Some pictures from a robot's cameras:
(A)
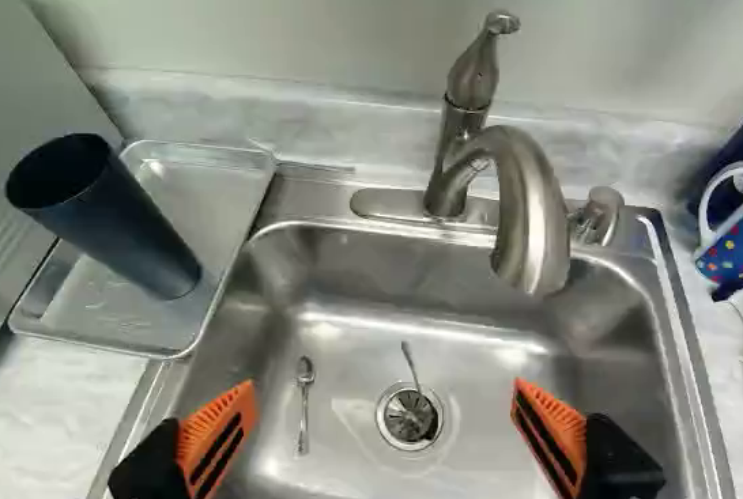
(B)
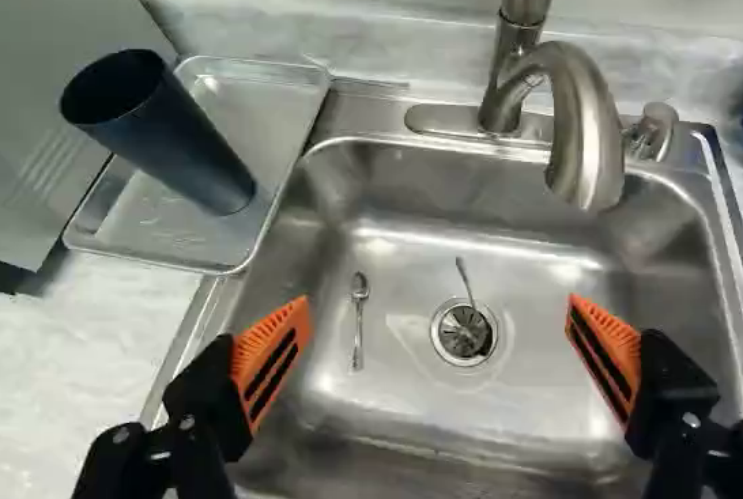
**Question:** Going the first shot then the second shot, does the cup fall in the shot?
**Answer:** no

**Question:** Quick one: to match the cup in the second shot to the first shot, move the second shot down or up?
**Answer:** down

